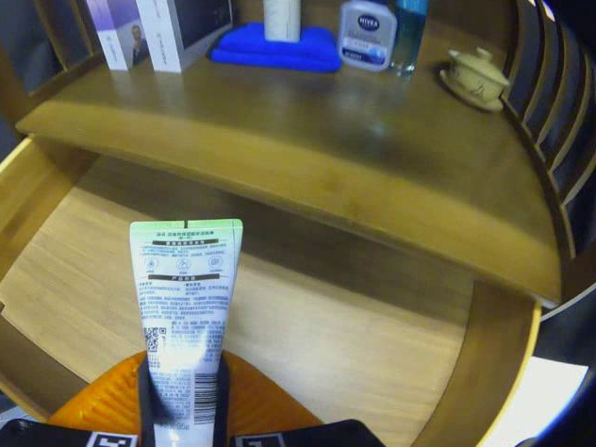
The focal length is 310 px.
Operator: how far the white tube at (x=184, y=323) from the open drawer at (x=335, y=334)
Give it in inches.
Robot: 6.2 inches
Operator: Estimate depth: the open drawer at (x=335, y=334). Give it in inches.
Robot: 9.1 inches
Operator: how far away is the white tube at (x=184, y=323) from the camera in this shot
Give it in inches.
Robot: 4.0 inches
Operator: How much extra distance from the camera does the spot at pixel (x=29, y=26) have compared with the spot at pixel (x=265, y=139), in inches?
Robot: 8.2 inches
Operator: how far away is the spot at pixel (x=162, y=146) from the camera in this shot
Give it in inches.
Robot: 6.4 inches
